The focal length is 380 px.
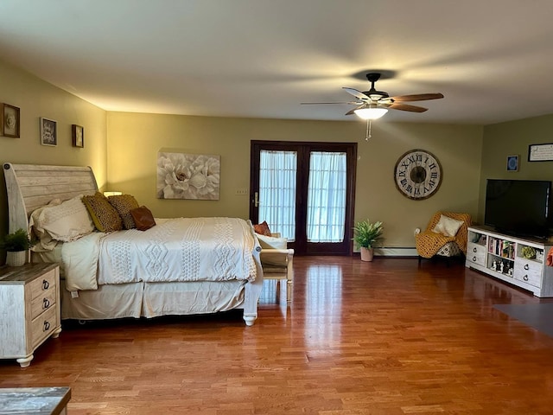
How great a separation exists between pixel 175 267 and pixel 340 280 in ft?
8.47

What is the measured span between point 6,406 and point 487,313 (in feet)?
14.4

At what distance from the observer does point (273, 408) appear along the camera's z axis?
242 cm

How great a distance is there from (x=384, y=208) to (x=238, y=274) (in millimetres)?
3976

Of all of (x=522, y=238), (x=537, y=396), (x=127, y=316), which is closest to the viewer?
(x=537, y=396)

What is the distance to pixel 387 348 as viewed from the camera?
326cm

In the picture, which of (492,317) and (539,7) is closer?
(539,7)

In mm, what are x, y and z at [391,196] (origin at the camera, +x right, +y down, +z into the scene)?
(2059, -193, 6805)

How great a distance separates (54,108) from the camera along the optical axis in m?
4.30

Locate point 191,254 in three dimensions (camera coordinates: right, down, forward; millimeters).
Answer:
(-795, 440, 3561)

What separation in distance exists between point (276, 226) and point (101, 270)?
3715mm

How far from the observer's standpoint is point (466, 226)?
20.6ft

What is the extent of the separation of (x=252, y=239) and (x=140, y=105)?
118 inches

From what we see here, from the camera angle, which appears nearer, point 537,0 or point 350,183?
point 537,0

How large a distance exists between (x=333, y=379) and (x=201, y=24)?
8.48 feet

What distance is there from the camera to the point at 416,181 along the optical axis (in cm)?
680

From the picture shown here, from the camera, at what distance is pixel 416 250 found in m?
6.89

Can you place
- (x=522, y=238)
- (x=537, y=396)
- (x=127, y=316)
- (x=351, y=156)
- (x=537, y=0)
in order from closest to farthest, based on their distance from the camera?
(x=537, y=0)
(x=537, y=396)
(x=127, y=316)
(x=522, y=238)
(x=351, y=156)

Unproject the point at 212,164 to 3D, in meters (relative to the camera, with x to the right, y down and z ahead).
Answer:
(-1.07, -0.72, 6.42)

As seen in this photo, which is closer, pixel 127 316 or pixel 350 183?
pixel 127 316

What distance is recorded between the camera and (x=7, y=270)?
3.00 metres

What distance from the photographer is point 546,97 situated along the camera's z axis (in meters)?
4.25

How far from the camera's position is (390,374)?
2850mm
